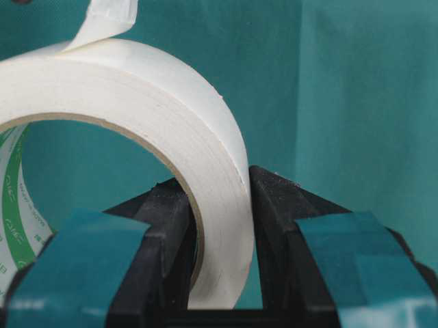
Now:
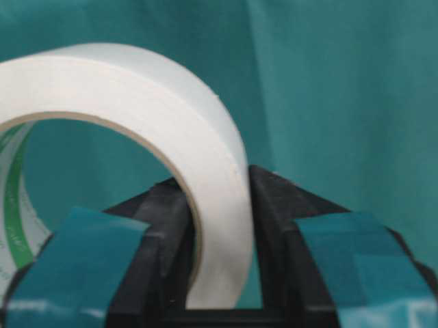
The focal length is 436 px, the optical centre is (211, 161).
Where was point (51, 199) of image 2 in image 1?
[100, 205]
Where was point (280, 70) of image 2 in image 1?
[351, 121]
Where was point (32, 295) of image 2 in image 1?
on the gripper
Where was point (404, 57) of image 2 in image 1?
out of view
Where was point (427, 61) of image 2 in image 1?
out of view
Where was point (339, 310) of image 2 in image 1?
on the gripper
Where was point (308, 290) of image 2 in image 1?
on the gripper
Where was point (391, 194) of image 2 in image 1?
[427, 256]
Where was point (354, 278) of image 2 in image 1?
on the gripper
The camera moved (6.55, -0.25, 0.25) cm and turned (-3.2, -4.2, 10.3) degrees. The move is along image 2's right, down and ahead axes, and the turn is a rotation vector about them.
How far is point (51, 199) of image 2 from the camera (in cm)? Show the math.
In image 1: (100, 205)
Lens distortion: small
Corrected for the turn = (100, 205) rotated by (3.2, 4.2, -10.3) degrees = (141, 196)
Shift in x = 141 - 51 = 90 px
Pixels from centre = 141 - 211 = -70 px
Depth = (focal length * move right - pixels from centre * move ahead) / shift = (436 * 6.55 - (-70) * 0.25) / 90 = (2855.8 - (-17.5)) / 90 = 2873.3 / 90 = 31.9 cm
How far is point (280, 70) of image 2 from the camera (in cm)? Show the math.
In image 1: (351, 121)
Lens distortion: small
Corrected for the turn = (351, 121) rotated by (3.2, 4.2, -10.3) degrees = (376, 67)
Shift in x = 376 - 280 = 96 px
Pixels from centre = 376 - 211 = 165 px
Depth = (focal length * move right - pixels from centre * move ahead) / shift = (436 * 6.55 - 165 * 0.25) / 96 = (2855.8 - 41.25) / 96 = 2814.55 / 96 = 29.3 cm
